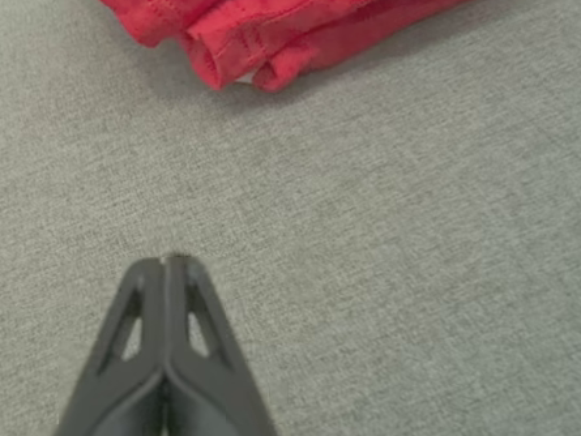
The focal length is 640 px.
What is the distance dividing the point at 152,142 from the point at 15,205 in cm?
5.4

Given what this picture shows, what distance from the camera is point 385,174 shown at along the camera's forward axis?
8.02 inches

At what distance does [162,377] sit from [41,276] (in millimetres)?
134

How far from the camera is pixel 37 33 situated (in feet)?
0.982

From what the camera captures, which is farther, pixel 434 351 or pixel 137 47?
pixel 137 47

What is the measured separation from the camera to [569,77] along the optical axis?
220 mm

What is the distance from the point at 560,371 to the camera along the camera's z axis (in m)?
0.163

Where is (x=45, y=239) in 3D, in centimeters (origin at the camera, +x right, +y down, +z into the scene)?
(-8.1, 0.7, 20.4)

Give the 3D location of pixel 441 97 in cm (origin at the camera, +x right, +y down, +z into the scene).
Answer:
(4.7, -3.8, 22.2)

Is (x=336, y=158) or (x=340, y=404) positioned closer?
(x=340, y=404)

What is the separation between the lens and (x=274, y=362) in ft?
0.559

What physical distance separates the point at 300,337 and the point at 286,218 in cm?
3.9

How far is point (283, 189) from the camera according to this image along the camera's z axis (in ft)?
0.673

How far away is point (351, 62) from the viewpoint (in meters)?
0.238

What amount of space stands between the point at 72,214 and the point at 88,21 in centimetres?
12.9

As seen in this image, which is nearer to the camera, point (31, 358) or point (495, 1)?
point (31, 358)

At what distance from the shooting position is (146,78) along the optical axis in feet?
0.830

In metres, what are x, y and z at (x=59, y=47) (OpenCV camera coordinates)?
(-0.105, -0.079, 0.285)

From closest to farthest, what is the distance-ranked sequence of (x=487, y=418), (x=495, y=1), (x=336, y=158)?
(x=487, y=418), (x=336, y=158), (x=495, y=1)

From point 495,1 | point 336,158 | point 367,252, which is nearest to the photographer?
point 367,252

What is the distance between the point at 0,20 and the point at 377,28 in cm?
20.5

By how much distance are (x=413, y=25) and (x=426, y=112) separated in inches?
1.82

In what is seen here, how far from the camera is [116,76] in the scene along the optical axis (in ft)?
0.848
